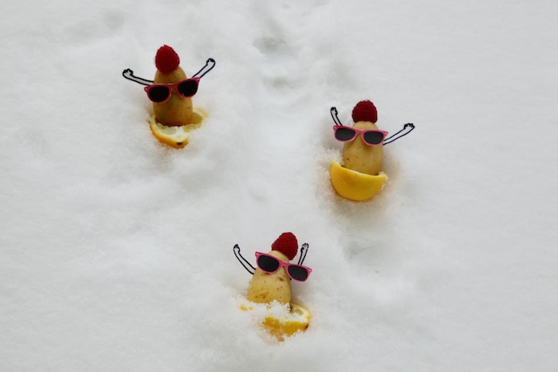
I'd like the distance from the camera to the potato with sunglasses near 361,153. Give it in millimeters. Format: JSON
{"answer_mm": 1017}
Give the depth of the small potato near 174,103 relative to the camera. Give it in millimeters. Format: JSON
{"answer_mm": 1022}
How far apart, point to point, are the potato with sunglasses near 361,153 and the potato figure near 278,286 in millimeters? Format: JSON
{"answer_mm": 199}
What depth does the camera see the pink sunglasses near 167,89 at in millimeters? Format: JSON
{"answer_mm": 1006}
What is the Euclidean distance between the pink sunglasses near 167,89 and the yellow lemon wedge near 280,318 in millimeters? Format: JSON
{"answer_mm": 302}
